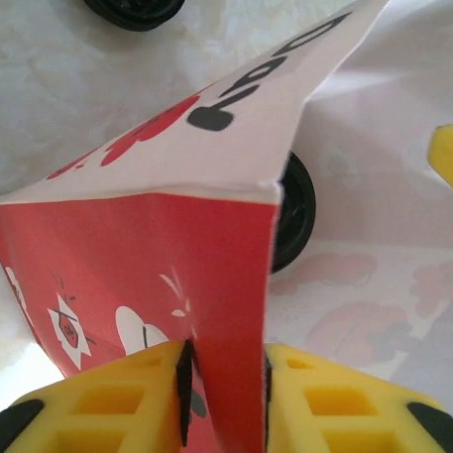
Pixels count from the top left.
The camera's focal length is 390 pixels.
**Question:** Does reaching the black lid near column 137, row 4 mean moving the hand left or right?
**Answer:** Left

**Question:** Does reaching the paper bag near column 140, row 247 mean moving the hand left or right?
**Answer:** Left

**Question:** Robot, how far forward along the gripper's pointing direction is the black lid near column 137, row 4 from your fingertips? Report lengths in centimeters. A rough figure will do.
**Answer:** 27 cm

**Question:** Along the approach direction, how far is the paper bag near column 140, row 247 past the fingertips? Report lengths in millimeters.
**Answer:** 9 mm

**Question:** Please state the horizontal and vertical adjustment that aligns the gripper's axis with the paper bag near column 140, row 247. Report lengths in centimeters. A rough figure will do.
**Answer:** 2 cm to the left, 3 cm up

